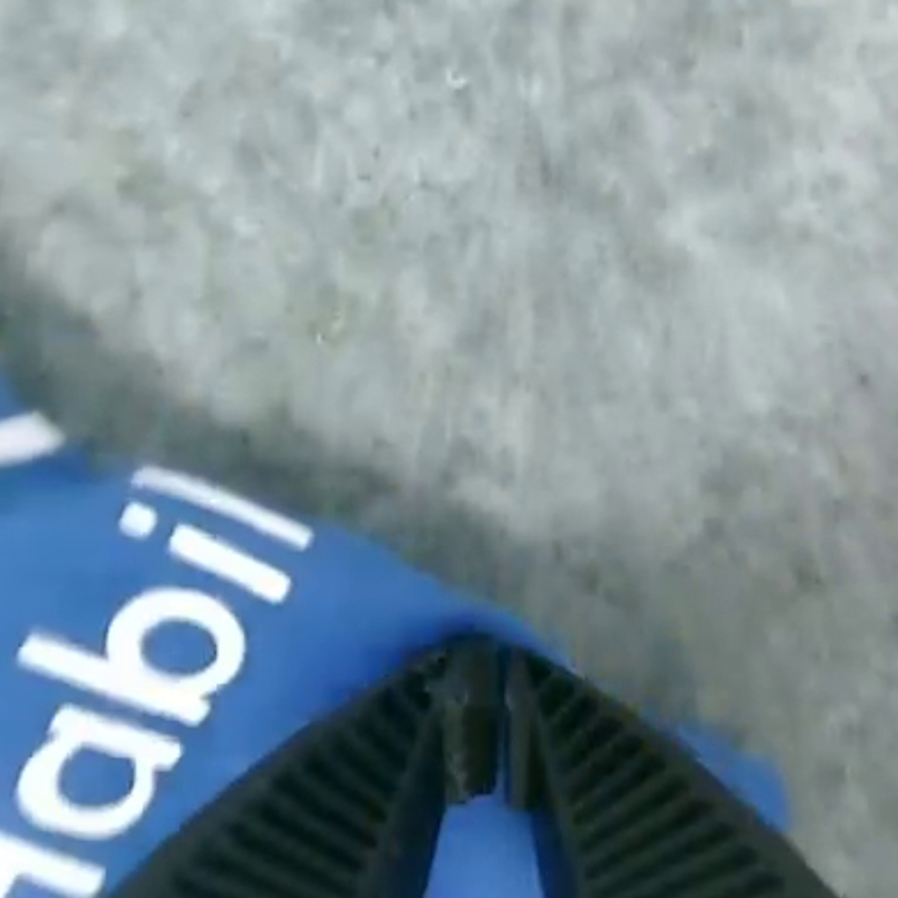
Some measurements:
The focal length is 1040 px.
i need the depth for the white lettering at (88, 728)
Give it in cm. 11.8 centimetres
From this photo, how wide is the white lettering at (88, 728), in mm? 13 millimetres
